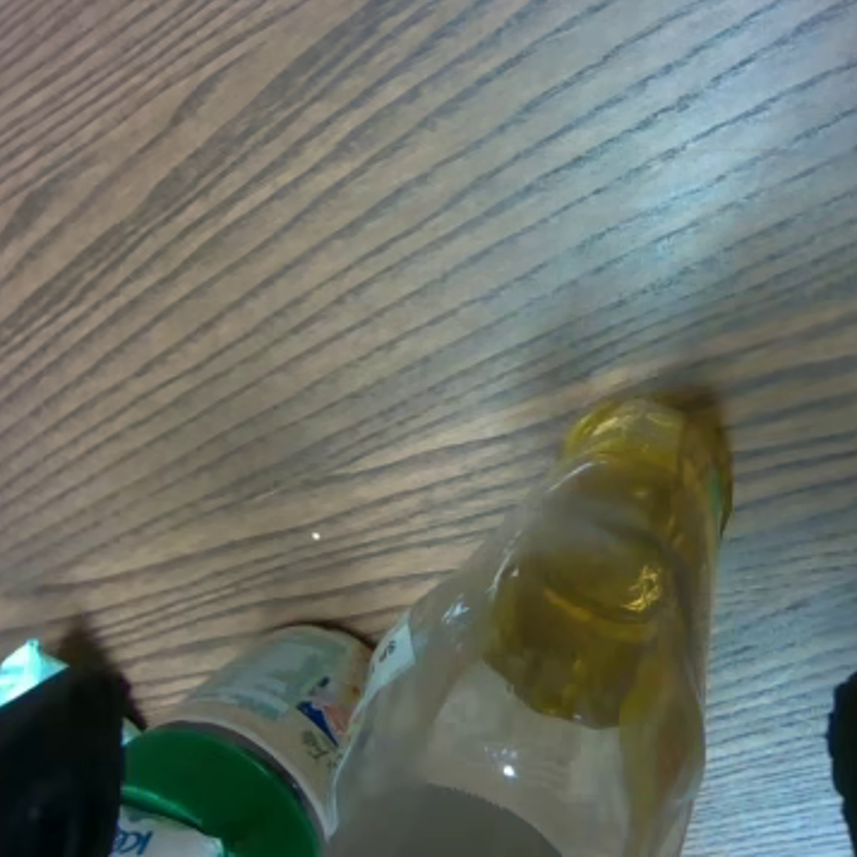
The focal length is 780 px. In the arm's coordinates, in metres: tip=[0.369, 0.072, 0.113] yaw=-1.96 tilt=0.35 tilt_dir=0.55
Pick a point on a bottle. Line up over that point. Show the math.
Bottle: pixel (529, 714)
Going straight down, the gripper lands at: (495, 706)
Error right in the image ≈ 0.007 m
Error up in the image ≈ 0.007 m
Image right, in the arm's axes = (cos(yaw), sin(yaw)) = (cos(-1.96), sin(-1.96)) = (-0.379, -0.925)
Image up, in the arm's axes = (-sin(yaw), cos(yaw)) = (0.925, -0.379)
Move = error right × image right + error up × image up = 0.007 × (-0.379, -0.925) + 0.007 × (0.925, -0.379) = (0.004, -0.009) m
Target = tip + move = (0.369, 0.072) + (0.004, -0.009) = (0.373, 0.063) m
Length of the move = √(0.004² + (-0.009)²) = 0.010 m
Already lined up (within 0.02 m)? 0.010 < 0.02, so yes
